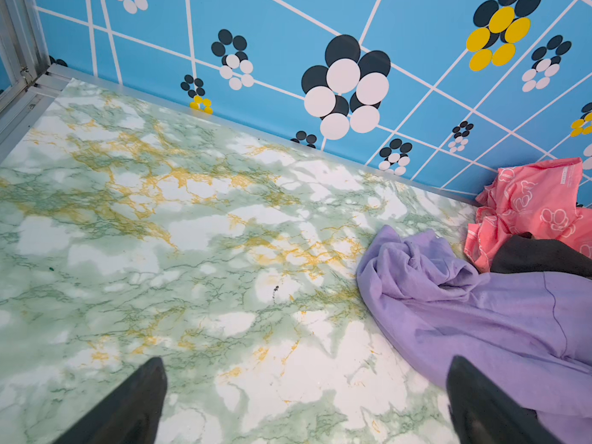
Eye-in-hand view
Checking: how far is the spot at (x=359, y=192) from my camera right now? Use millimetres.

517mm

Checking: how far is the spot at (x=365, y=279) from my camera right now? Use millimetres.

394mm

Checking: how far is the spot at (x=144, y=392) from my camera right now? Use millimetres.

89mm

Checking: how far is the spot at (x=568, y=107) from my camera right now? Use millimetres.

503mm

